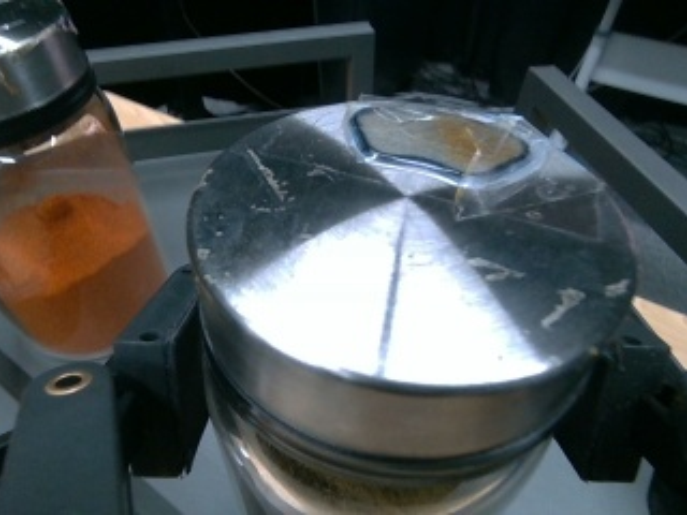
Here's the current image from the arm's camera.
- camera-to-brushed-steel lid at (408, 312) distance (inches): 2.2
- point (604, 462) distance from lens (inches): 2.9
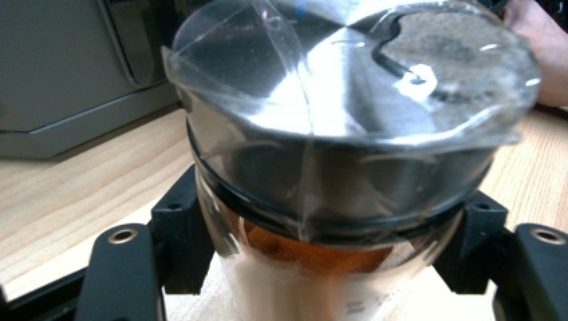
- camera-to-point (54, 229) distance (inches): 5.7
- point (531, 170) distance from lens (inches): 8.0
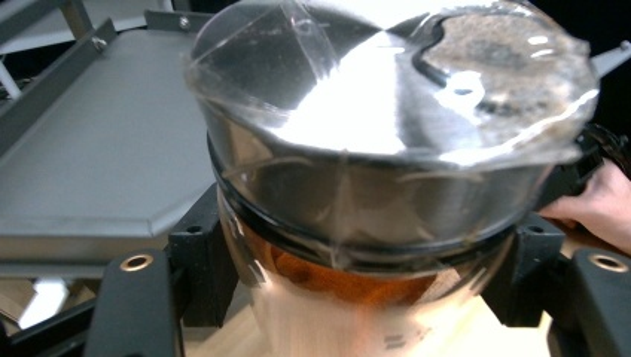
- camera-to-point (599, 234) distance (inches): 10.9
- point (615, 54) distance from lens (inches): 12.1
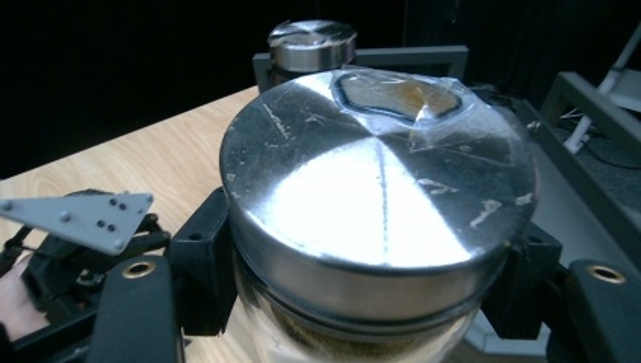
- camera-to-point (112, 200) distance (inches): 8.2
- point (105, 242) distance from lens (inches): 7.6
